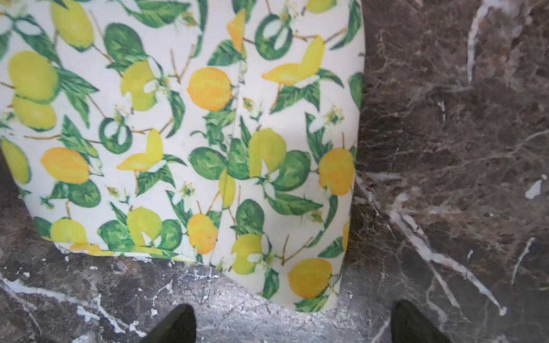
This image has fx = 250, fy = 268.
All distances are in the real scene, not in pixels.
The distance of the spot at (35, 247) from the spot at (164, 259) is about 11 centimeters.
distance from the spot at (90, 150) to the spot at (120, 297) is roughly 10 centimeters
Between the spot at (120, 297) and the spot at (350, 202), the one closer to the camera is the spot at (350, 202).
